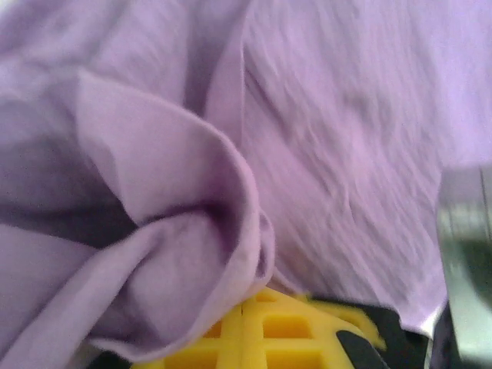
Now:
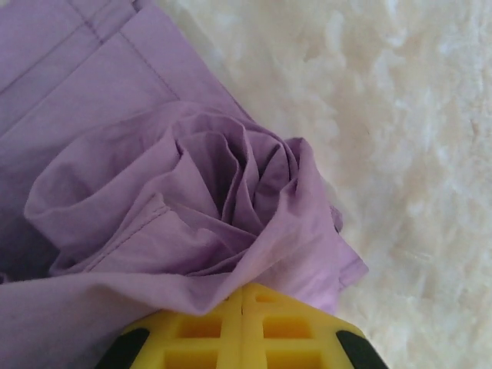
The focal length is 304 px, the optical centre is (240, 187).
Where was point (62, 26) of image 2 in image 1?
out of view
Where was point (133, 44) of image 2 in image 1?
out of view
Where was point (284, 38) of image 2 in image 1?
out of view
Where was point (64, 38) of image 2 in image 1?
out of view
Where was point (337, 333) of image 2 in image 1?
on the gripper
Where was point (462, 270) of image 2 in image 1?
out of view
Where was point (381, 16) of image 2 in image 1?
out of view
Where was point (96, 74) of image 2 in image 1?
out of view
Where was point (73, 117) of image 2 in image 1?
out of view
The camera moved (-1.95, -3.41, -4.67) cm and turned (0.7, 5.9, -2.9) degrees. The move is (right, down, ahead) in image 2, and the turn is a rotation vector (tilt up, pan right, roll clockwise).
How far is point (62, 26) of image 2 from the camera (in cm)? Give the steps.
In image 1: out of view, so can't triangulate
Depth ≈ 12.1 cm
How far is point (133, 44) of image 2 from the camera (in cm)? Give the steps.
In image 1: out of view, so can't triangulate
Depth ≈ 13.3 cm
